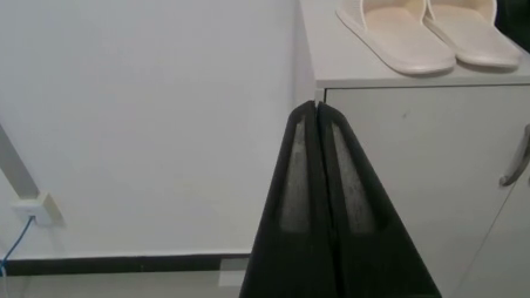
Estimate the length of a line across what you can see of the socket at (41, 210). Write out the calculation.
Physical span ≈ 6.7 cm
Endpoints: (20, 217), (55, 206)
Span in the image = √((55 - 20)² + (217 - 206)²) = 37 px
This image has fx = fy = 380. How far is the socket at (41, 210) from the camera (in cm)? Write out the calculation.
Distance = focal length × physical span / span in the image = 380 × 6.7 / 37 = 68.8 cm
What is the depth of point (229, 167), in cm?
66.8
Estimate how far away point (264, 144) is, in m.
0.64
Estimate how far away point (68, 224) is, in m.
0.74
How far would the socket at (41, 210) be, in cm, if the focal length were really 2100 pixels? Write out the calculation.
Distance = focal length × physical span / span in the image = 2100 × 6.7 / 37 = 380.3 cm
